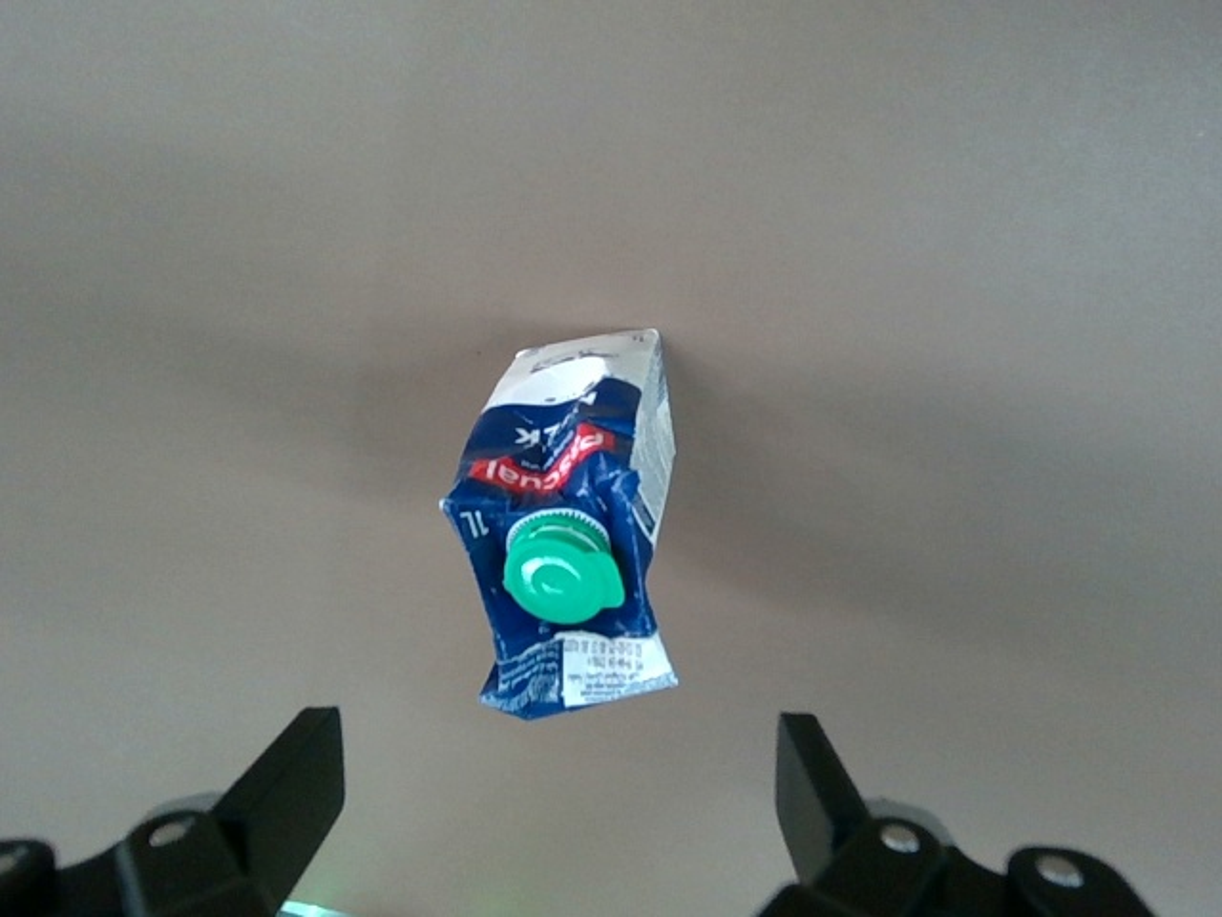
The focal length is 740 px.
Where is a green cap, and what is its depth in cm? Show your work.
Pixel: (562, 574)
Edges: (541, 510), (575, 622)
Span in the image = sqrt((575 - 541)^2 + (622 - 510)^2) = 117 px
Real span: about 3.4 cm
Distance = focal length * real span / span in the image = 740 * 3.4 / 117 = 21.5 cm
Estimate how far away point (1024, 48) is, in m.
0.320
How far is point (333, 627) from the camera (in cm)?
45.6
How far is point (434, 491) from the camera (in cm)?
41.7
